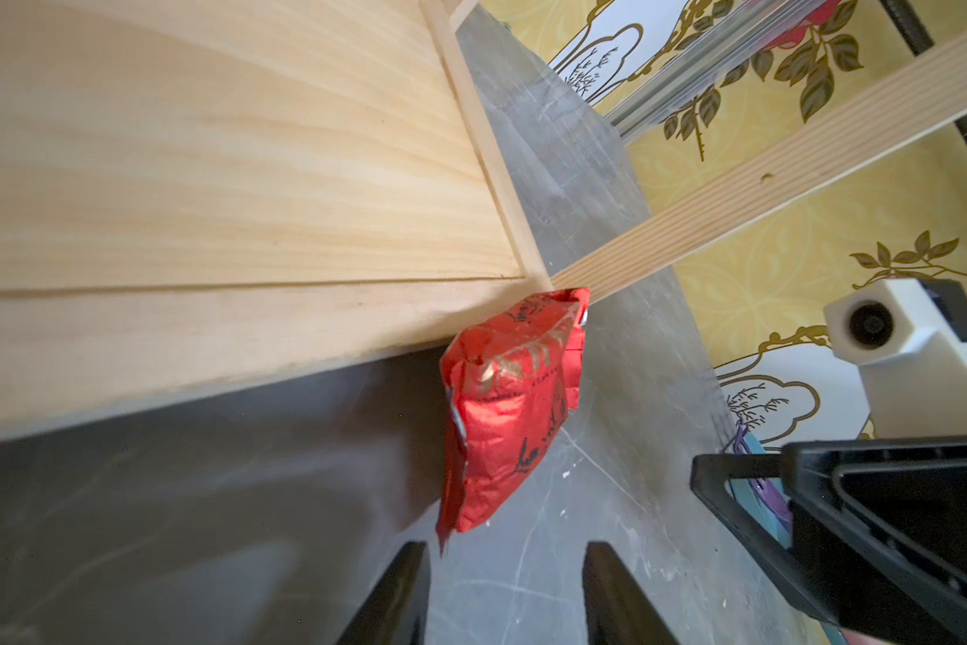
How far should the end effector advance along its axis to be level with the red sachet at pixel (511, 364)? About 3.0 cm
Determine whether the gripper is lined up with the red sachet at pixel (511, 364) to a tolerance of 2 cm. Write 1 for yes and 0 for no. 0
